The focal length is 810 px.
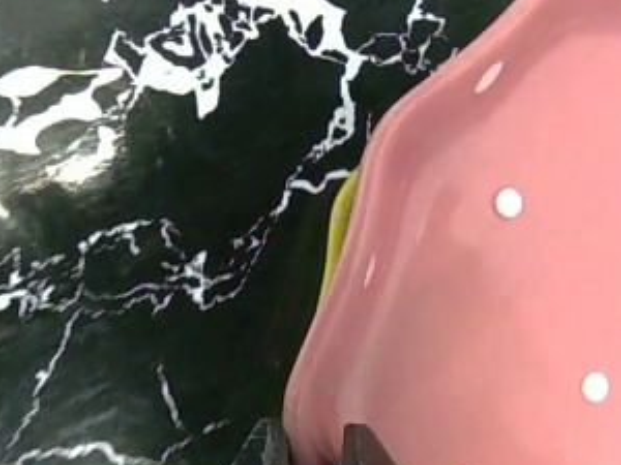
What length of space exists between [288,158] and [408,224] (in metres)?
0.048

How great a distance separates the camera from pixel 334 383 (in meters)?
0.152

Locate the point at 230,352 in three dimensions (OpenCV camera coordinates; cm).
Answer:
(-1.9, 2.9, 19.4)

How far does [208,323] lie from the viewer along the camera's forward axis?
194mm

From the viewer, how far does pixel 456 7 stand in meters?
0.208

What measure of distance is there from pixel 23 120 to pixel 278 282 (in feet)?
0.230

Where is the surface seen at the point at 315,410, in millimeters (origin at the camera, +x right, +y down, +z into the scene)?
(1, 33, 147)

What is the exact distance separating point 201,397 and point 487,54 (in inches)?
3.95

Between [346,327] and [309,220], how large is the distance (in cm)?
5.1

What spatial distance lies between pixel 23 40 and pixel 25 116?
0.058 ft

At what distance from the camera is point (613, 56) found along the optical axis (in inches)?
6.82

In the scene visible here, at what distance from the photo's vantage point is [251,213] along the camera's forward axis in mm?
198

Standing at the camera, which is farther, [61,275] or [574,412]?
[61,275]

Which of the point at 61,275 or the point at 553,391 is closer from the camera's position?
the point at 553,391

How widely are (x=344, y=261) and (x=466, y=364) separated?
1.57 inches

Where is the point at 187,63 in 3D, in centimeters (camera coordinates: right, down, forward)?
(-2.9, -4.0, 19.9)

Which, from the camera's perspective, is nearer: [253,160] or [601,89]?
[601,89]

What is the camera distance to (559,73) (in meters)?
0.171

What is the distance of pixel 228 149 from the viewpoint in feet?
0.651

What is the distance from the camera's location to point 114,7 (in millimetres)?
199

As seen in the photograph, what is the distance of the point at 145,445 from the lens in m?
0.190
